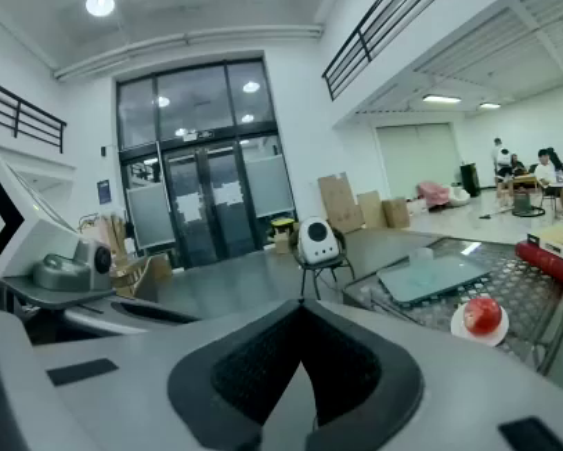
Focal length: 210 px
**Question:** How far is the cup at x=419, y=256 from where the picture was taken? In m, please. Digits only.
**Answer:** 0.58

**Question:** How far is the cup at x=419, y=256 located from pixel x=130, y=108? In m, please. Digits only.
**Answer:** 5.68

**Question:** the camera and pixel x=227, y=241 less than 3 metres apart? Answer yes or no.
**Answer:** No

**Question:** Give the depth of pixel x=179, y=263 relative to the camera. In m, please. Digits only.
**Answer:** 4.26

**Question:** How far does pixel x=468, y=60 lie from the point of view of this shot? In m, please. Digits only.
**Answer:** 1.98

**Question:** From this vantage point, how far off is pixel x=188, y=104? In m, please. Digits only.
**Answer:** 3.98

